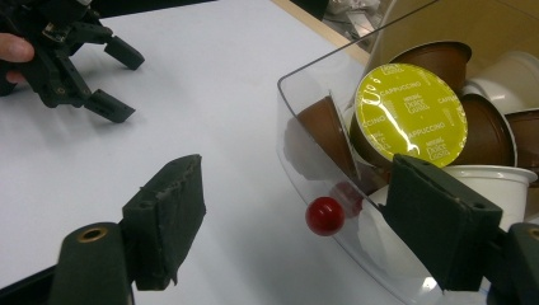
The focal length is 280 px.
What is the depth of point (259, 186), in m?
0.265
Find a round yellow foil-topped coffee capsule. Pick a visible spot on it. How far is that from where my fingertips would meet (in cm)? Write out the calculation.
Where the fingertips would meet: at (290, 168), depth ≈ 11.2 cm
Round yellow foil-topped coffee capsule: at (411, 117), depth ≈ 11.4 cm
Ahead = object depth − fingertip depth = 11.4 − 11.2 = 0.2 cm
Right of the fingertips ≈ 5.0 cm
Down from the fingertips ≈ -2.1 cm
Distance = √(ahead² + right² + down²) = √(0.2² + 5.0² + (-2.1)²) = 5.4 cm
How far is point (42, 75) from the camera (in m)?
0.233
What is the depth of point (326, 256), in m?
0.233
